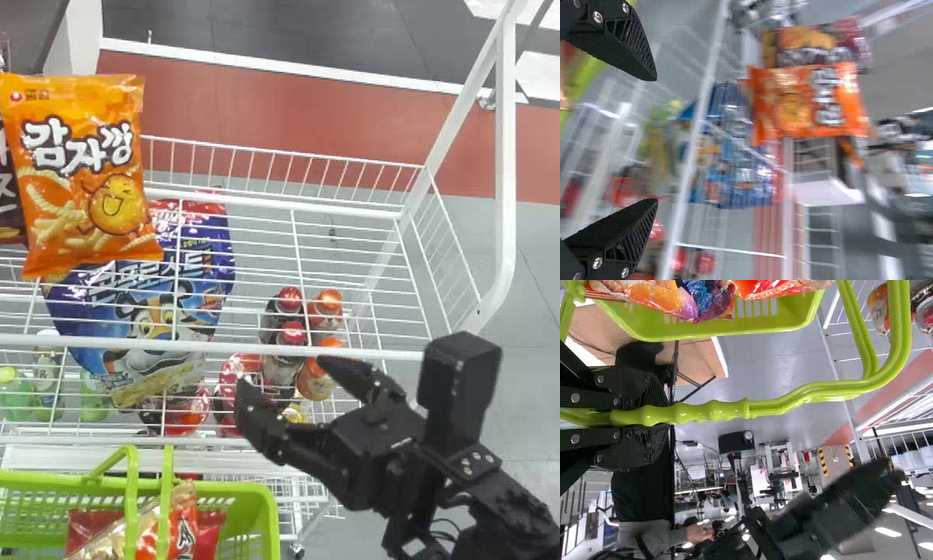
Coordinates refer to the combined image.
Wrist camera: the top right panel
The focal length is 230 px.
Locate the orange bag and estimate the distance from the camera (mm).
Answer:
(805, 105), 428 mm

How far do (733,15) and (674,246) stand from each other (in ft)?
8.906

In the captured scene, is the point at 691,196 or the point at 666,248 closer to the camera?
the point at 666,248

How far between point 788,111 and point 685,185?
23.7cm

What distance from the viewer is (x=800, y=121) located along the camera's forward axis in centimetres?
42.7

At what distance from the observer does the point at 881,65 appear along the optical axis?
166.9 cm

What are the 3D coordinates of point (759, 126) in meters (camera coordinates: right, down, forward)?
(0.020, -0.023, 0.431)

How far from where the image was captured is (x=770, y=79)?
1.442 ft

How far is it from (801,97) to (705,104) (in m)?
0.192

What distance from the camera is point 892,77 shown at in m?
1.733

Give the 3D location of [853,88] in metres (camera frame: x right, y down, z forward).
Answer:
(0.209, -0.100, 0.458)

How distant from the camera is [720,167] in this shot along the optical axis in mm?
477

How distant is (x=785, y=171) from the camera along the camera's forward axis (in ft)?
1.674

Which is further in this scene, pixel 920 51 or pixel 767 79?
pixel 920 51

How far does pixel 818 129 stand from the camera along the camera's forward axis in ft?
1.439

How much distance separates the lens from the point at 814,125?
1.429 feet

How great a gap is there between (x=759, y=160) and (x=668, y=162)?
0.675 ft

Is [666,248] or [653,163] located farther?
[653,163]
